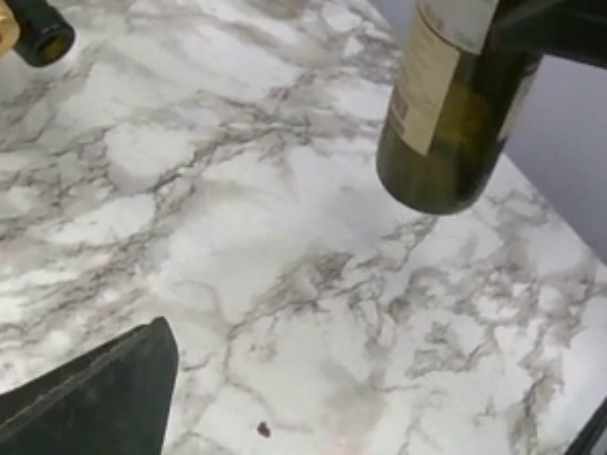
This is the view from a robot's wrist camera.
### the spot at pixel (x=105, y=92) or the spot at pixel (x=27, y=190) nearer to camera
Answer in a sentence.
Between the spot at pixel (x=105, y=92) and the spot at pixel (x=27, y=190), the one more in the foreground is the spot at pixel (x=27, y=190).

### Looking at this photo, what's the depth of the spot at pixel (x=234, y=243)? Answer in a sentence.
Relative to the camera, the spot at pixel (x=234, y=243) sits at a depth of 52.9 cm.

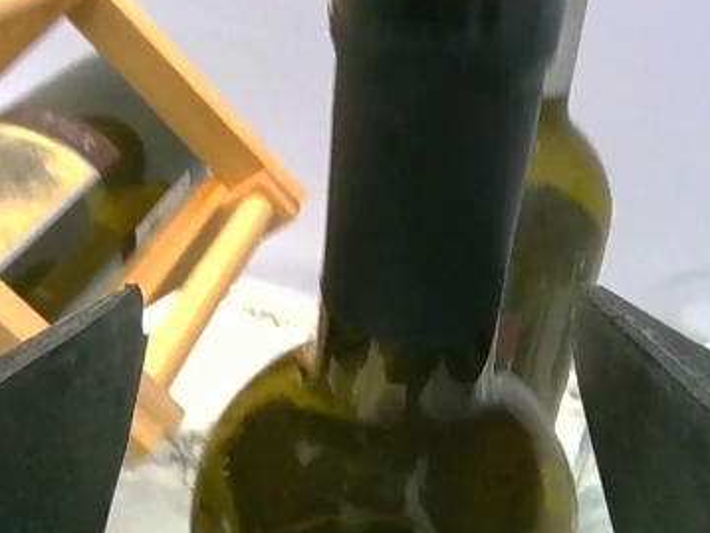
### the spot at pixel (x=346, y=502) or the spot at pixel (x=431, y=56) nearer to camera
Answer in a sentence.
Between the spot at pixel (x=346, y=502) and the spot at pixel (x=431, y=56), the one more in the foreground is the spot at pixel (x=431, y=56).

### Looking at this photo, what's the depth of the spot at pixel (x=552, y=490)? Answer in a sentence.
Relative to the camera, the spot at pixel (x=552, y=490) sits at a depth of 13.8 cm.

